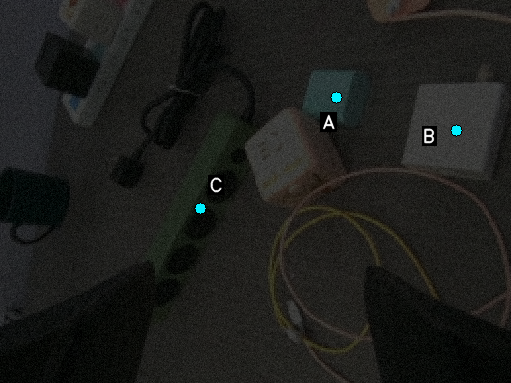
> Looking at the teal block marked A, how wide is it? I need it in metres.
0.049 m
